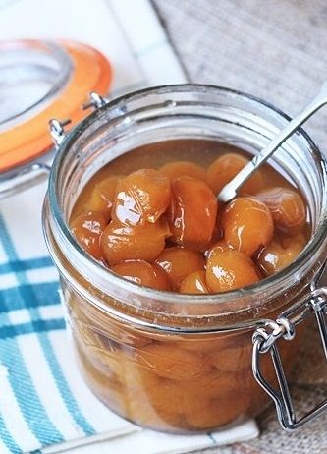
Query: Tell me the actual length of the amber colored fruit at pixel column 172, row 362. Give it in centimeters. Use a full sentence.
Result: Measured end to end, the amber colored fruit at pixel column 172, row 362 is approximately 2.5 cm.
